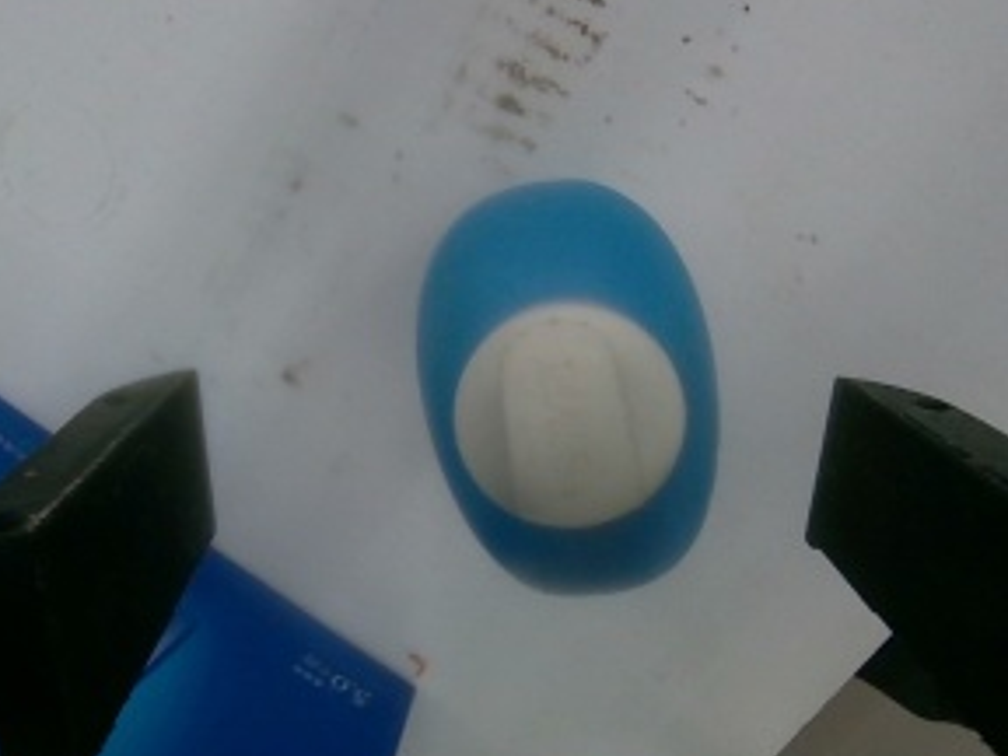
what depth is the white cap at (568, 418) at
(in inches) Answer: about 4.0 inches
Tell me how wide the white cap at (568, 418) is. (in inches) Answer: about 1.3 inches
